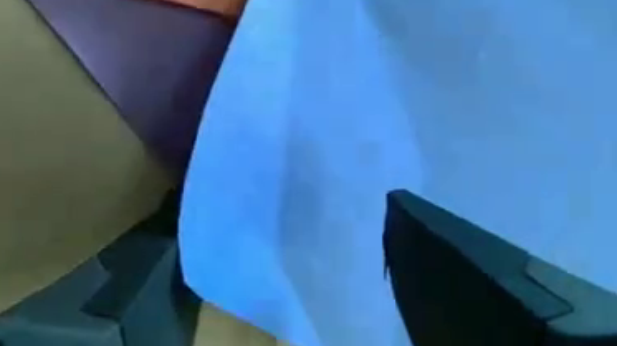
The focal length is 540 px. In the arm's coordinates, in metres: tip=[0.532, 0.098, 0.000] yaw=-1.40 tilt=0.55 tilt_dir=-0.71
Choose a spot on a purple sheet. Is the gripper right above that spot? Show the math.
Purple sheet: pixel (148, 45)
Spot straight below the gripper: (302, 214)
Gap right in the image: about -0.033 m
Gap up in the image: about 0.031 m
Image right, in the arm's axes = (cos(yaw), sin(yaw)) = (cos(-1.40), sin(-1.40)) = (0.170, -0.985)
Image up, in the arm's axes = (-sin(yaw), cos(yaw)) = (0.985, 0.170)
Move = gap right * image right + gap up * image up = -0.033 * (0.170, -0.985) + 0.031 * (0.985, 0.170) = (0.025, 0.038) m
Goal = tip + move = (0.532, 0.098) + (0.025, 0.038) = (0.557, 0.136) m
Length of the move = sqrt(0.025^2 + 0.038^2) = 0.045 m
Lined up (within 0.02 m)? 0.045 >= 0.02, so no
